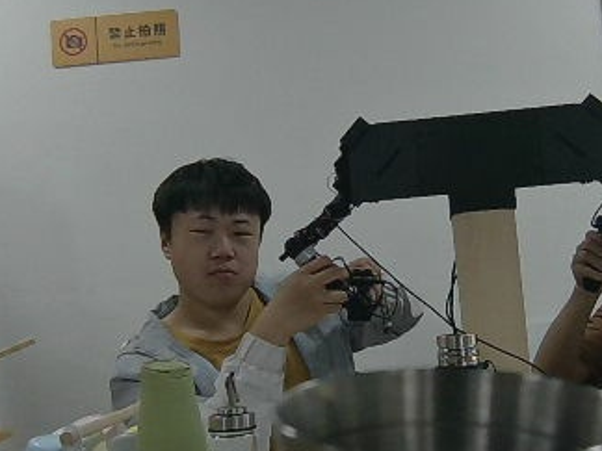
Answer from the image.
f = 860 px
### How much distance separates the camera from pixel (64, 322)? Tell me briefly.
Seen from the camera, pixel (64, 322) lies at a depth of 9 feet.

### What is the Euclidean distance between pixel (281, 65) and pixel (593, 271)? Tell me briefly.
Taking depth into account, pixel (281, 65) and pixel (593, 271) are 5 feet apart.

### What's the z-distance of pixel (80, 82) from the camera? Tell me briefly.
In this image, the depth of pixel (80, 82) is roughly 9 feet.

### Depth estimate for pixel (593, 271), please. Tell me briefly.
Pixel (593, 271) sits 5 feet from the camera.

